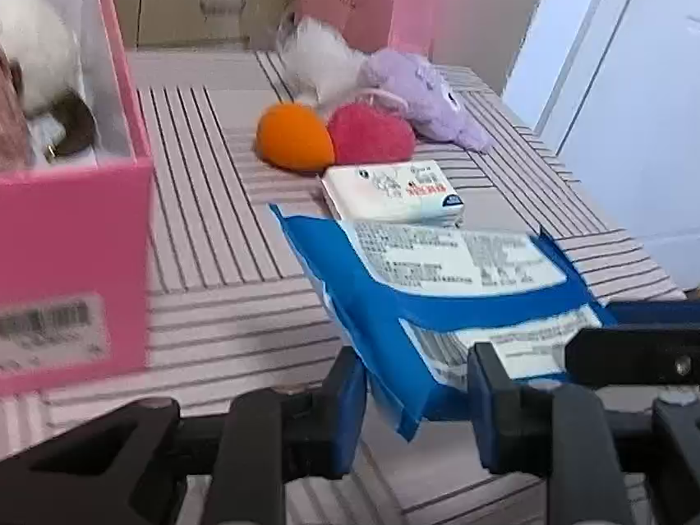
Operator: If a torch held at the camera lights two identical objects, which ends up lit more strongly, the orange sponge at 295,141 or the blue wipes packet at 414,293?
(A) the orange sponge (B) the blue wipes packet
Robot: B
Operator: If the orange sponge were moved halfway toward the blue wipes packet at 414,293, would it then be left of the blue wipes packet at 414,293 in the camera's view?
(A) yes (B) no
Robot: A
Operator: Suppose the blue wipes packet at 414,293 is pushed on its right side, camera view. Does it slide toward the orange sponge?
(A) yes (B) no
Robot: A
